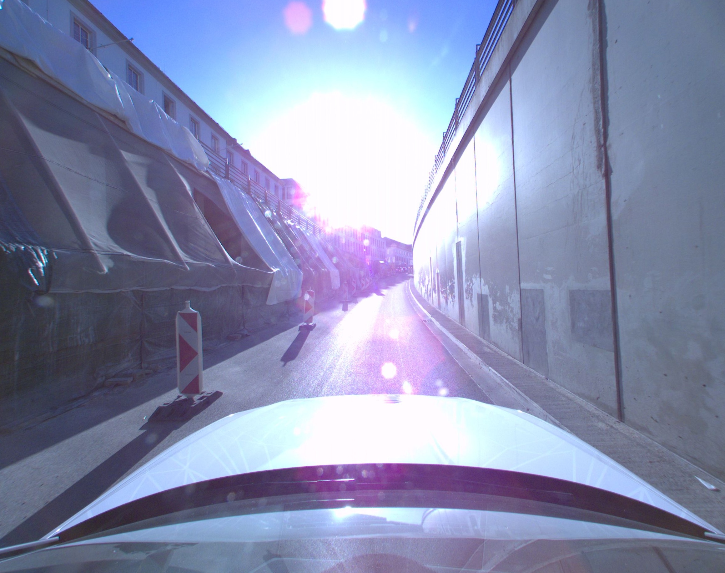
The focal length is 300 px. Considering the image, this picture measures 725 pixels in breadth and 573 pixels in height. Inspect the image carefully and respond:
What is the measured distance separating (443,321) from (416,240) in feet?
48.8

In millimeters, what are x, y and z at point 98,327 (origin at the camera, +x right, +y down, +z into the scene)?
(-3822, 581, 4563)

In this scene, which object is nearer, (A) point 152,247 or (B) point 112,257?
(B) point 112,257

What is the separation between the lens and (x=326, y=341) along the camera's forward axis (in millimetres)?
7676

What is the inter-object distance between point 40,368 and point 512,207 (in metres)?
6.96

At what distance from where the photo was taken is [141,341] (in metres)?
5.44

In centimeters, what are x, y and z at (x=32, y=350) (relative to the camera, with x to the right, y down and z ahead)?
(-388, 74, 373)

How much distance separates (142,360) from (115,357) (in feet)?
1.94

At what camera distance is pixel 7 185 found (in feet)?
12.8

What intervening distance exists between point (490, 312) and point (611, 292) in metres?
3.45

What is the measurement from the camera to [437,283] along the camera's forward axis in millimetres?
12998

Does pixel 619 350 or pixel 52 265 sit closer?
pixel 619 350

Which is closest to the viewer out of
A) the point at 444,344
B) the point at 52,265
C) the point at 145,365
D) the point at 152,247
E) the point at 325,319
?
the point at 52,265

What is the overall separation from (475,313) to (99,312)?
23.8 ft

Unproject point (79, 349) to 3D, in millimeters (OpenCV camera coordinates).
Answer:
(-3858, 845, 4312)

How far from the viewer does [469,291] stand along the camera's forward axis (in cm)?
789

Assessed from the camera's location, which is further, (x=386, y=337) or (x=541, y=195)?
(x=386, y=337)

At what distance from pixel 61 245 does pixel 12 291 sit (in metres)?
0.97

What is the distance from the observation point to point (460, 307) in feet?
29.4

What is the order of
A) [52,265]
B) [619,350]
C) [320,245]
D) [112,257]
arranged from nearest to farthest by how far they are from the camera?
1. [619,350]
2. [52,265]
3. [112,257]
4. [320,245]

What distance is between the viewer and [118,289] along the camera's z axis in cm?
487

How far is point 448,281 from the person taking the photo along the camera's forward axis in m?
10.5

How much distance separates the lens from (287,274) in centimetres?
1210
